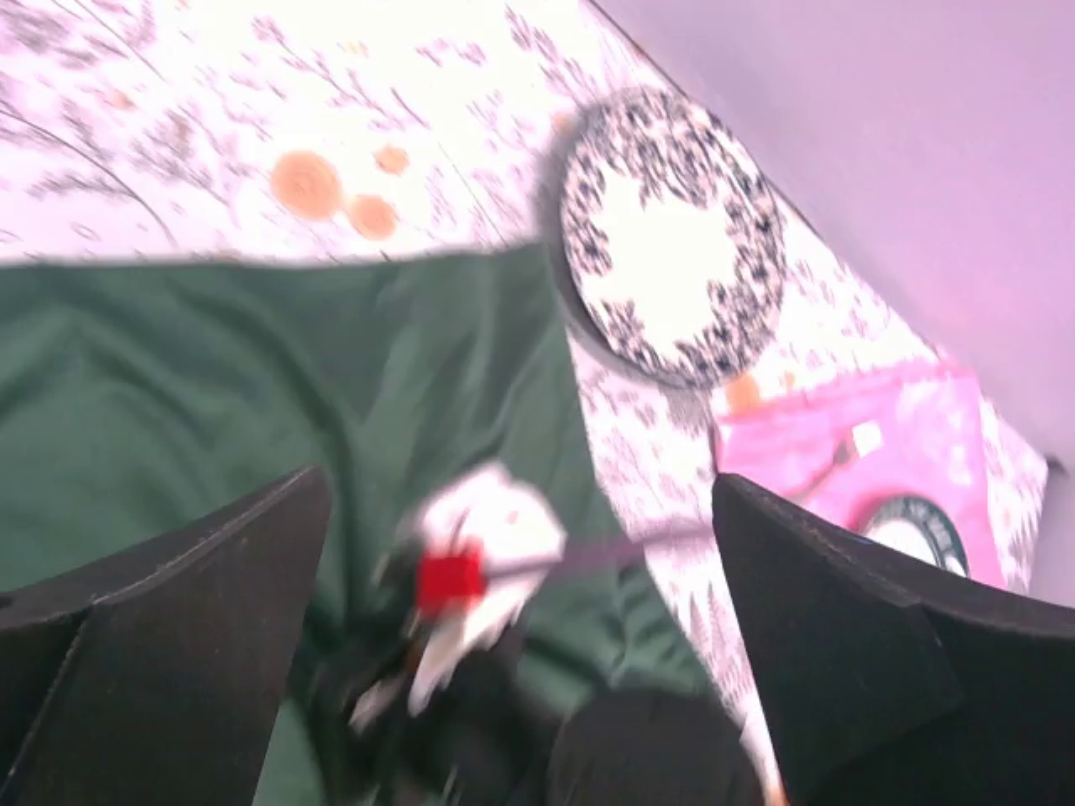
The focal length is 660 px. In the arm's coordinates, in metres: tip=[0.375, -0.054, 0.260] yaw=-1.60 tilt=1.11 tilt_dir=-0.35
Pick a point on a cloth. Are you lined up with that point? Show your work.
Cloth: at (165, 387)
Going straight down, the gripper lands at: (283, 492)
Gap right in the image ≈ -0.060 m
Gap up in the image ≈ 0.051 m
Image right, in the arm's axes = (cos(yaw), sin(yaw)) = (cos(-1.60), sin(-1.60)) = (-0.029, -1.000)
Image up, in the arm's axes = (-sin(yaw), cos(yaw)) = (1.000, -0.029)
Move = gap right * image right + gap up * image up = -0.060 * (-0.029, -1.000) + 0.051 * (1.000, -0.029) = (0.053, 0.059) m
New position = tip + move = (0.375, -0.054) + (0.053, 0.059) = (0.428, 0.005) m
Length of the move = sqrt(0.053^2 + 0.059^2) = 0.079 m
Lined up (within 0.02 m)? 0.079 >= 0.02, so no
